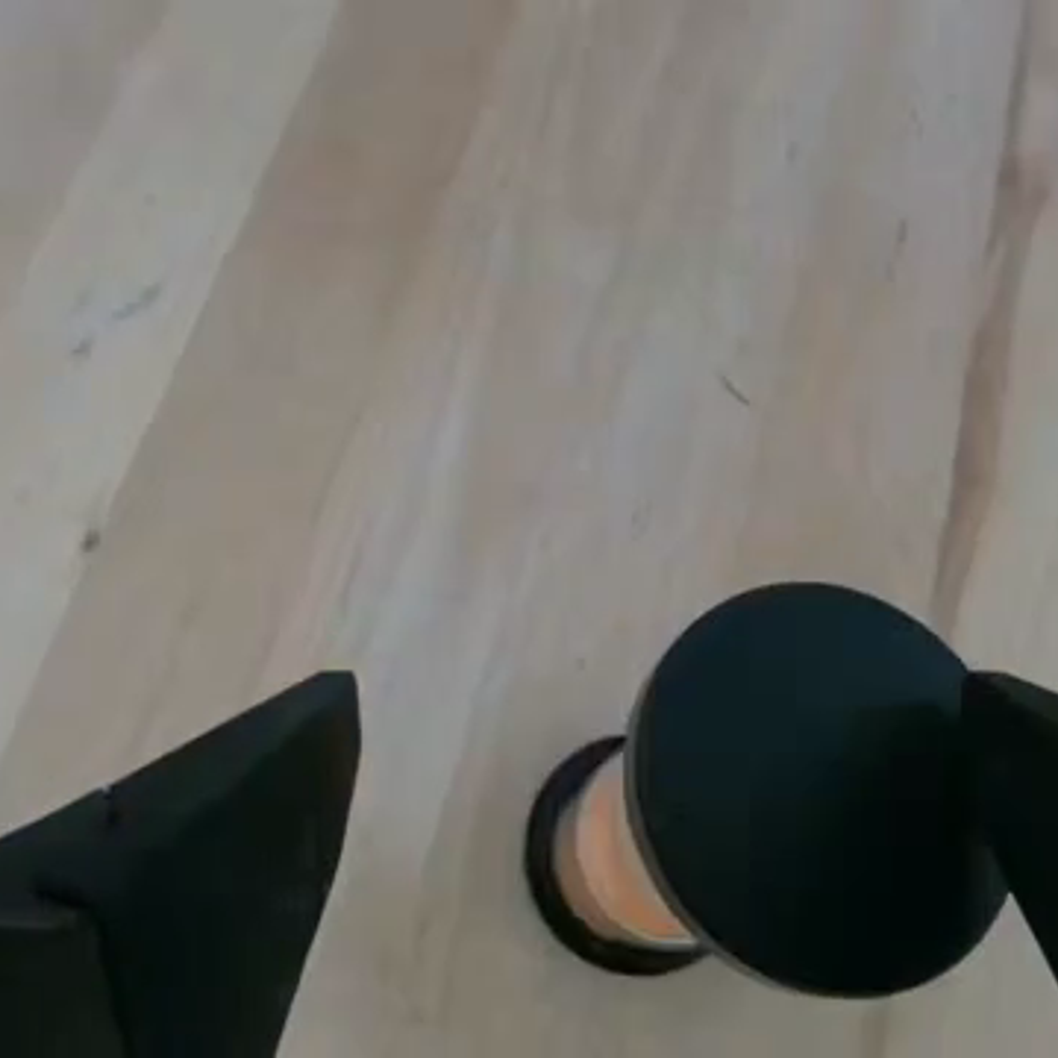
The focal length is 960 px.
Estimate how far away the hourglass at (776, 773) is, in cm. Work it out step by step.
Real size ≈ 4.2 cm
Edge pixels: (752, 973), (800, 582)
Size in the image = √((800 - 752)² + (973 - 582)²) = 394 px
Depth = focal length × real size / size in the image = 960 × 4.2 / 394 = 10.2 cm
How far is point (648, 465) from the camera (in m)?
0.215
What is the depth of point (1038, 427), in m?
0.220
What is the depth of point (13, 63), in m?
0.239
